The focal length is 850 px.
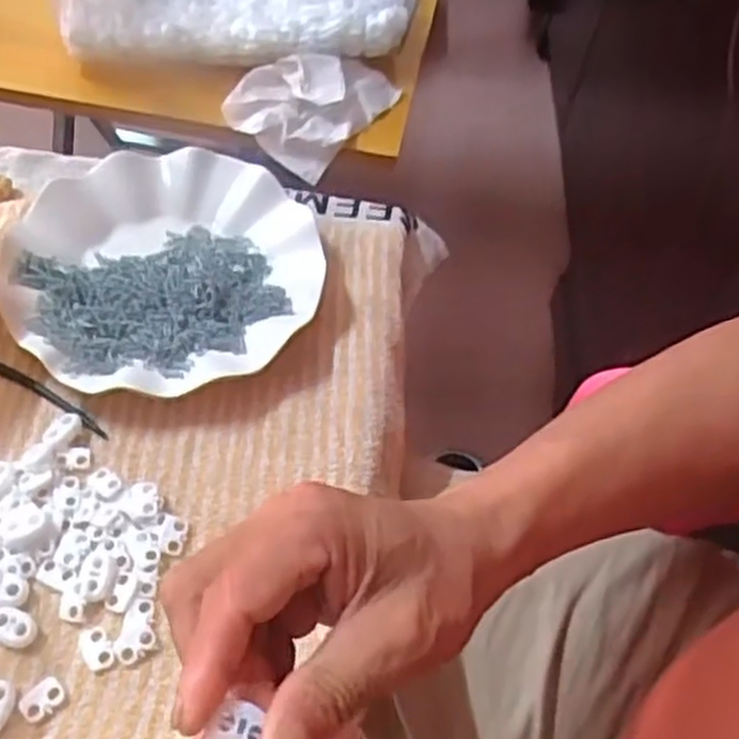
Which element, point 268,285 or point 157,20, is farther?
point 157,20

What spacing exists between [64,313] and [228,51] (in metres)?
0.266

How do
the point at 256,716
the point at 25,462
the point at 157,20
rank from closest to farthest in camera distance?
the point at 256,716 → the point at 25,462 → the point at 157,20

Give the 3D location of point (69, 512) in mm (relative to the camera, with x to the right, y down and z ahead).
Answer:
(-145, 69, 400)

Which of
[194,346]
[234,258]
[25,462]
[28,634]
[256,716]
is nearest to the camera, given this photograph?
[256,716]

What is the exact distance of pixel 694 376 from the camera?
0.412 meters

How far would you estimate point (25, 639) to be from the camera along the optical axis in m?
0.365

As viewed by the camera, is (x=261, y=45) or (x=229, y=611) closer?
(x=229, y=611)

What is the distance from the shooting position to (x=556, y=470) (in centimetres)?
36.3

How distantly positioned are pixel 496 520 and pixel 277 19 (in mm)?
441

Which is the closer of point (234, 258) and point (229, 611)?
point (229, 611)

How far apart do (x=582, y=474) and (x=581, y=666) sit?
6.35 inches

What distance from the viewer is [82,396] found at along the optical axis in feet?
1.397

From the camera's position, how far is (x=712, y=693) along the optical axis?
1.183ft

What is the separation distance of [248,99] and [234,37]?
0.055m

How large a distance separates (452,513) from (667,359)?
0.155 m

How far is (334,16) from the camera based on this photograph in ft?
2.045

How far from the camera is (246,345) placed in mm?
459

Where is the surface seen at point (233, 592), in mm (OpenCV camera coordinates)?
(-48, 76, 293)

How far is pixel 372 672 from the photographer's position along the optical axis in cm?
29.2

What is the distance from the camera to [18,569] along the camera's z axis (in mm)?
381

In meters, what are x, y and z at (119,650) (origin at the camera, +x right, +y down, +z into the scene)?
(-0.111, 0.123, 0.370)

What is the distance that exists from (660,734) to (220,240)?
0.339 metres
